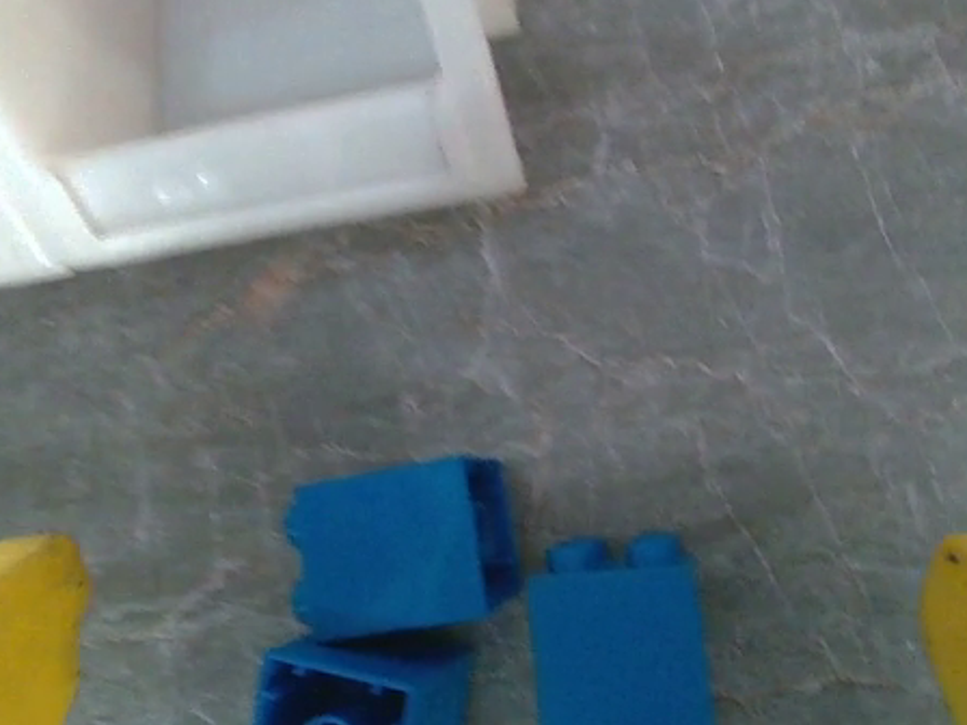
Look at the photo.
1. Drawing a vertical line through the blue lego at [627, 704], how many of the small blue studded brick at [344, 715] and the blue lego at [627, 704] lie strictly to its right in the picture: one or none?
None
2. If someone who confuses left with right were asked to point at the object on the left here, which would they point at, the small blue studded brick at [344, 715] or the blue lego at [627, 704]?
The blue lego
